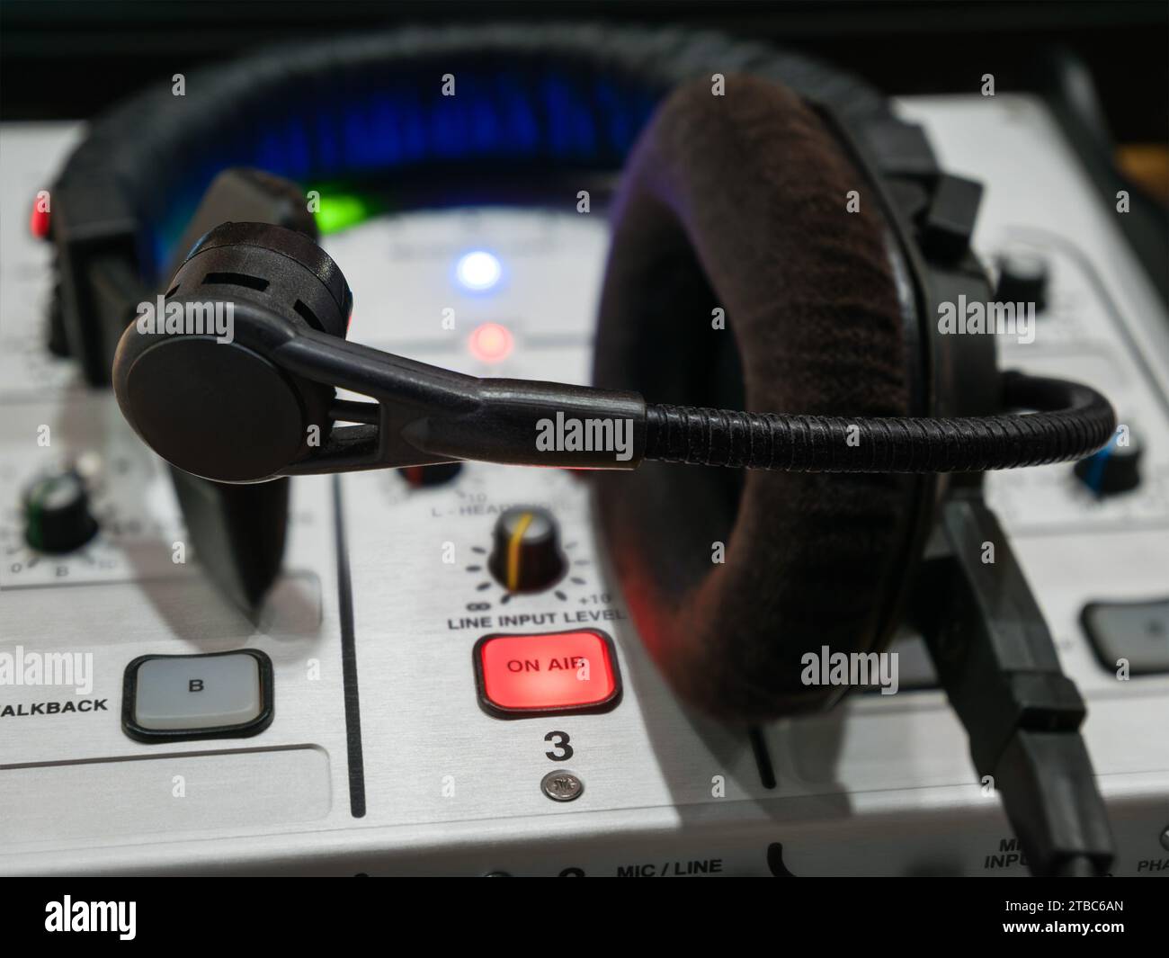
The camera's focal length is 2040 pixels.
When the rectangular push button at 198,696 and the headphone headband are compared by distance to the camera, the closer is the rectangular push button.
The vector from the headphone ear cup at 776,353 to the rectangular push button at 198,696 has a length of 9.8 cm.
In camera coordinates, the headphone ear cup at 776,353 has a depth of 27.8 cm.
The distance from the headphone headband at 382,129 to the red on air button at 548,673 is 14.2 cm.
